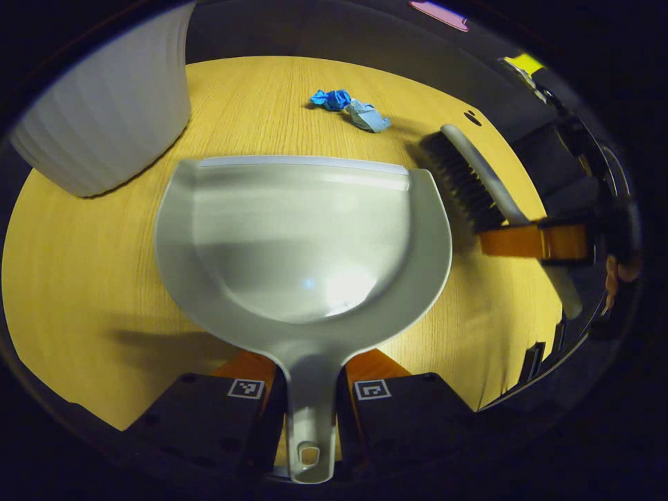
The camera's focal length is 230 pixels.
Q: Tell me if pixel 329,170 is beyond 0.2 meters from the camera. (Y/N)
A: N.
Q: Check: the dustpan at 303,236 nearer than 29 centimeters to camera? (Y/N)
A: Y.
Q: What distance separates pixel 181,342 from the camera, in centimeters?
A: ~12.5 centimeters.
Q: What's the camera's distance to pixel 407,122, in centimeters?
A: ~25.8 centimeters.
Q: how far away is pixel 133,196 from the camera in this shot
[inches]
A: ~5.5 inches.
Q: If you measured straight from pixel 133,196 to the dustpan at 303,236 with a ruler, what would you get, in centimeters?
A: ~17.1 centimeters.
